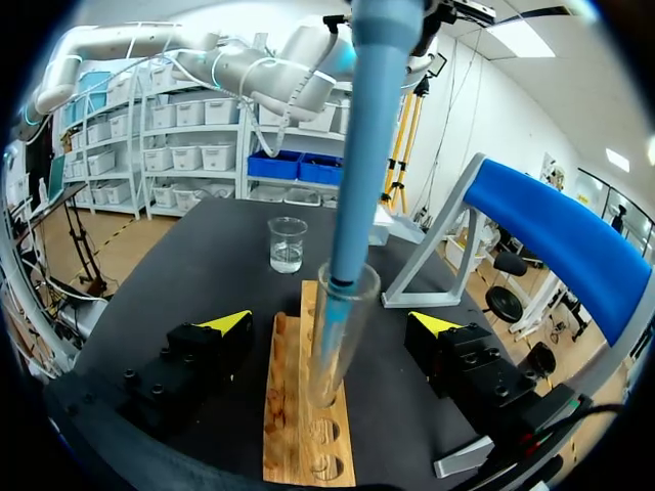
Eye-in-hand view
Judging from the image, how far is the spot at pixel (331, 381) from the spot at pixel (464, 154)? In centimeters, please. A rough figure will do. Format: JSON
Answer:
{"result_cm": 293}
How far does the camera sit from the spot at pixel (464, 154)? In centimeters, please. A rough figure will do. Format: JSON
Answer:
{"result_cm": 222}
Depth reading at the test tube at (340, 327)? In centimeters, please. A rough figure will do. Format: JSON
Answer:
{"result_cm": 7}
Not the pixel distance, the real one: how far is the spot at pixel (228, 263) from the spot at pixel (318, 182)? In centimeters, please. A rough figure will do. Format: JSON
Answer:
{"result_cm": 142}
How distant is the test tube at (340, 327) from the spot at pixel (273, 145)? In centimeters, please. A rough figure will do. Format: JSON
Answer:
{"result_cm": 226}
